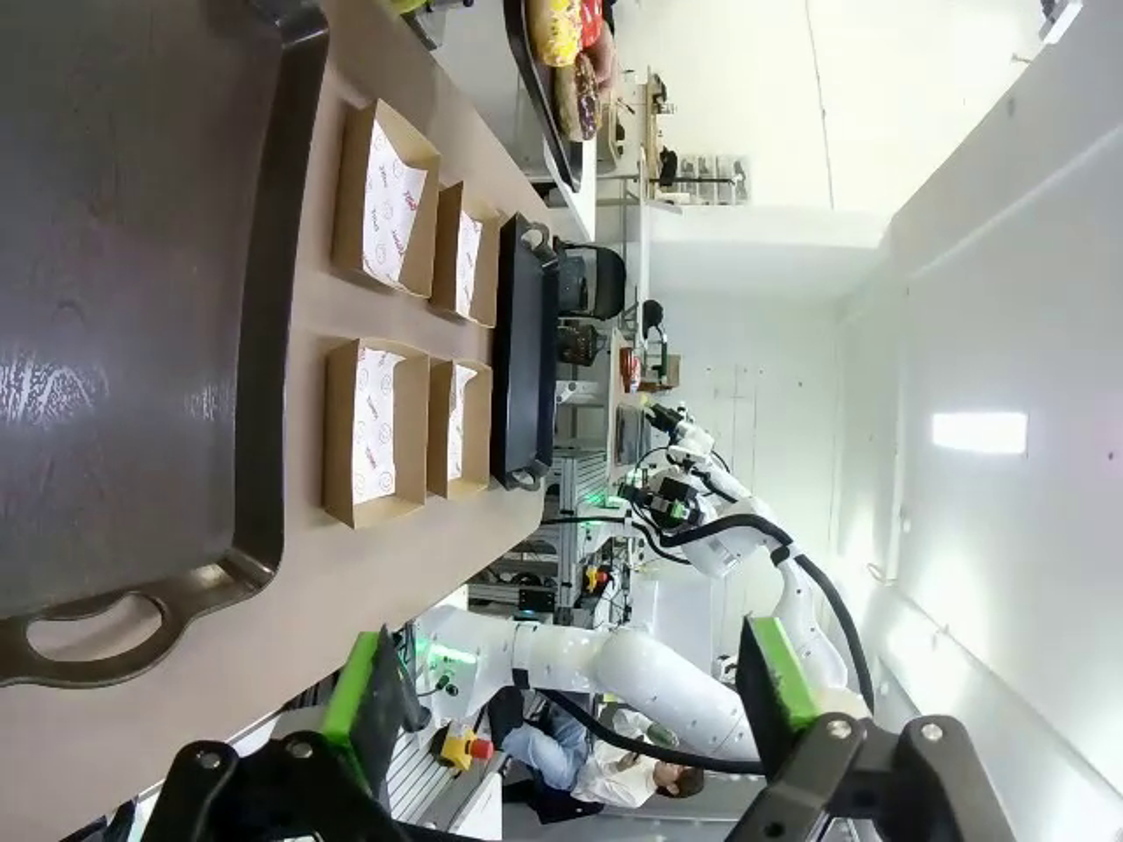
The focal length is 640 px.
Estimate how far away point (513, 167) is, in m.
0.902
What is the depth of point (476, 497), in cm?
80.8
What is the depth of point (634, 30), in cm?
429.5
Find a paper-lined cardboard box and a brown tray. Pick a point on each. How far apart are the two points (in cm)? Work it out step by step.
Paper-lined cardboard box: pixel (348, 500), depth ≈ 44.7 cm
Brown tray: pixel (158, 130), depth ≈ 26.0 cm
Gap in the image plane ≈ 21.6 cm
Depth gap = 44.7 - 26.0 = 18.7 cm
Straight-line distance = sqrt(gap in the image plane^2 + depth gap^2) = sqrt(21.6^2 + 18.7^2) = 28.6 cm
